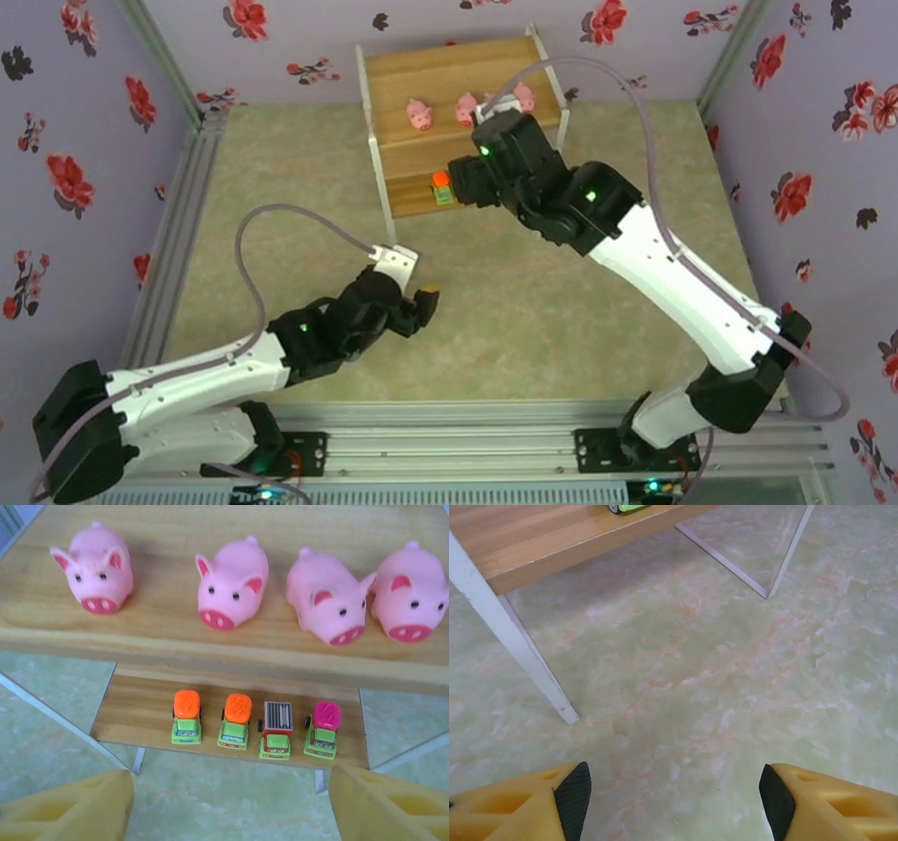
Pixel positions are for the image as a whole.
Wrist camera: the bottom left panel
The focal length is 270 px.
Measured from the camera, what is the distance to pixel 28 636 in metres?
0.14

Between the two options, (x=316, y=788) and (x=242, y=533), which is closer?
(x=242, y=533)

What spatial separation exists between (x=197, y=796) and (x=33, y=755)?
0.27 m

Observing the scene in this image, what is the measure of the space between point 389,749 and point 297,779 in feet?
0.53

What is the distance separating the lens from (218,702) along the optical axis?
0.31 meters

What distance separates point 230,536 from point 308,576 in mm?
80

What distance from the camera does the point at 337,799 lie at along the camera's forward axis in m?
0.09

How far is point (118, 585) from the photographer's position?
13.4 centimetres

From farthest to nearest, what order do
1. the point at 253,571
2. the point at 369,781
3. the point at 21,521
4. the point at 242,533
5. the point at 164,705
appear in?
the point at 21,521, the point at 164,705, the point at 242,533, the point at 253,571, the point at 369,781

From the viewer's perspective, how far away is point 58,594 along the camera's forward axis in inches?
5.97

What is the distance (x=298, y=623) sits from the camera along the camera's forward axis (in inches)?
5.54

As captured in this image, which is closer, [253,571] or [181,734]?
[253,571]

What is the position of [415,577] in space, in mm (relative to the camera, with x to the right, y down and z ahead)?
(83, -42, 119)

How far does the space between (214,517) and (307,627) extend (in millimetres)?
116

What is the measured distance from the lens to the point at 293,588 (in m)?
0.13

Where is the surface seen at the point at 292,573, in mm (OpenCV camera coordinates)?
(32, -49, 134)

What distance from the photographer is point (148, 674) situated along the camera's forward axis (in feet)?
1.07
